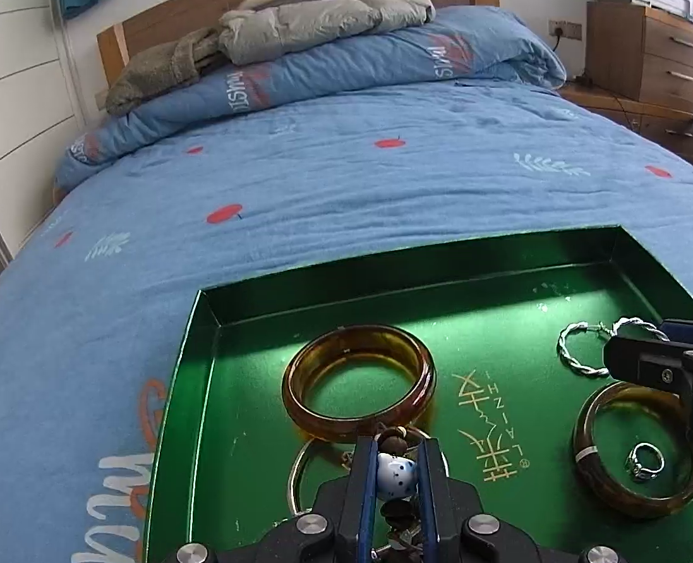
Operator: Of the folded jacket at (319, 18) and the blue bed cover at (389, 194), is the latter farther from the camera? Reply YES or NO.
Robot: NO
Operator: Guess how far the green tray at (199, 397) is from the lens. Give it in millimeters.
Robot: 201
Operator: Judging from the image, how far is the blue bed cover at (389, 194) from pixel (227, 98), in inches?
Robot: 30.4
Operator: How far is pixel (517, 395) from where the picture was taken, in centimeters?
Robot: 17.4
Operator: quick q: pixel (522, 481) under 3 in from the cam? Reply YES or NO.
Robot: NO
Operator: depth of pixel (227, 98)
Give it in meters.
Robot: 0.928
